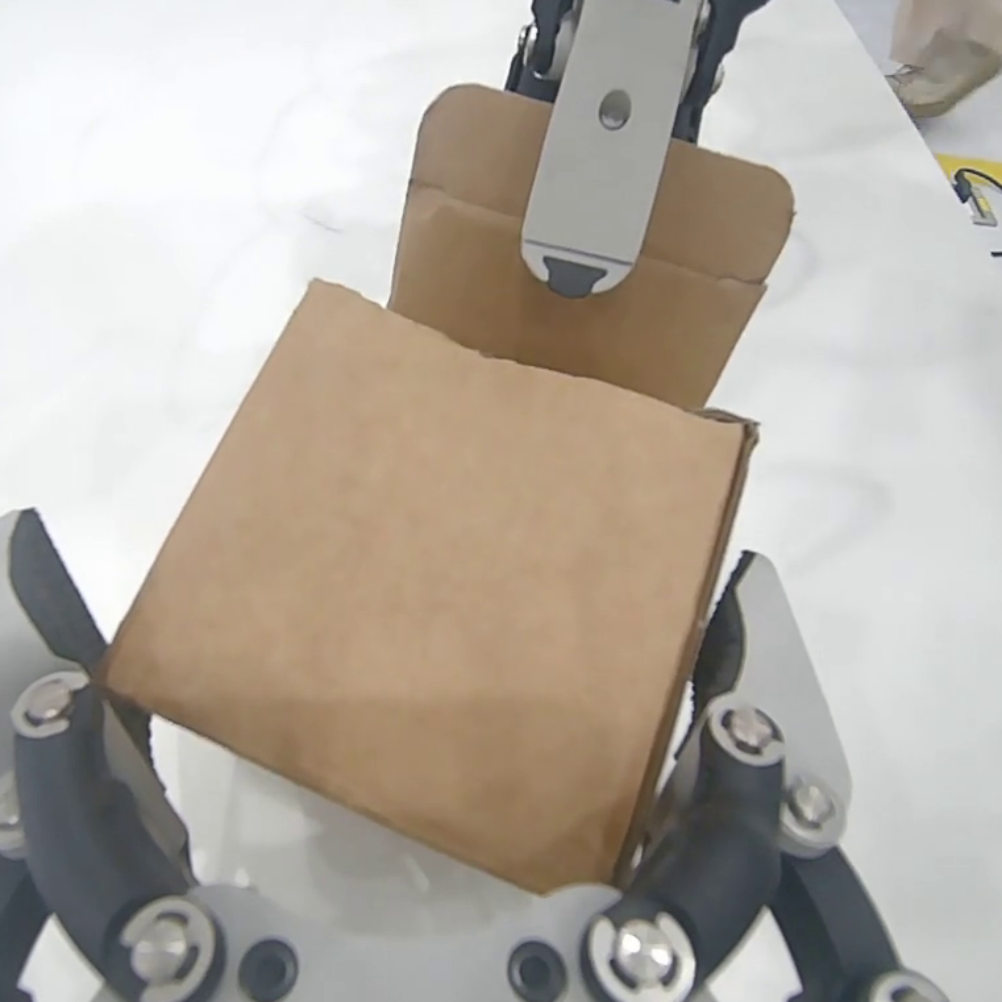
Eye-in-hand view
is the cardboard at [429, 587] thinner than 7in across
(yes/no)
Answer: yes
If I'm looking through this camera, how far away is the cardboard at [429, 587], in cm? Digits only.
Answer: 9.7
